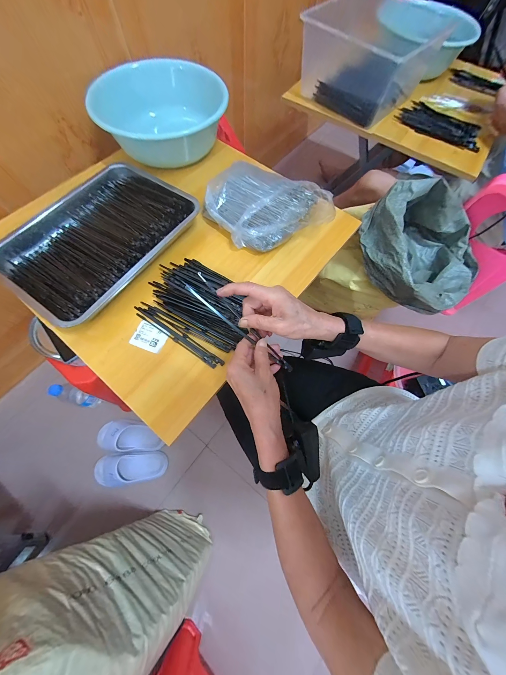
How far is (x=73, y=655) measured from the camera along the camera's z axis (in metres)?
0.283

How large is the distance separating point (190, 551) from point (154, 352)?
571mm

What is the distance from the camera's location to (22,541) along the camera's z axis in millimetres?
638

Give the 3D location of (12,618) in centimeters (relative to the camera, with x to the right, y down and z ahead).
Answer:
(-30.8, 35.9, 29.1)

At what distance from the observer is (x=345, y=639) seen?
0.197m

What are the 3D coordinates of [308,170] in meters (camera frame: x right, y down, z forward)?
(0.306, -0.926, 1.259)

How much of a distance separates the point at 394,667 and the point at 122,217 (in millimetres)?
673

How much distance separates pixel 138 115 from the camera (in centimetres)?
53.9

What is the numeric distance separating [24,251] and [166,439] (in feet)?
1.541

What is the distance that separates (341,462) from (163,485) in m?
0.675

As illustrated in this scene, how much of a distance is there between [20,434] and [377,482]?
111.6cm

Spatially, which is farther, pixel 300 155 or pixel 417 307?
pixel 300 155

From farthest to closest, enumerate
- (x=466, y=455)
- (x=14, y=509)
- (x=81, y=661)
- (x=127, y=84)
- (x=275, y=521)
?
(x=14, y=509) > (x=127, y=84) > (x=81, y=661) > (x=275, y=521) > (x=466, y=455)

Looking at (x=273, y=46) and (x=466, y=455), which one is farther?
(x=273, y=46)

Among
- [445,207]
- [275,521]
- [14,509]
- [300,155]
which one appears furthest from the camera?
[300,155]

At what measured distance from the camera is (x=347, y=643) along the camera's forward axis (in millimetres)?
195

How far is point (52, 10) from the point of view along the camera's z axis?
1.383 ft

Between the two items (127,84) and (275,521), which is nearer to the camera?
(275,521)

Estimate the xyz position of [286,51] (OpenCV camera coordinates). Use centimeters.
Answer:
(13.0, -111.7, 88.9)

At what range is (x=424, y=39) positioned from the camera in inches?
23.87

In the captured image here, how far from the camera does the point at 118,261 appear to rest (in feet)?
1.396

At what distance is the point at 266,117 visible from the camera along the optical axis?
1.156 m

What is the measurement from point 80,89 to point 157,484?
1.076m
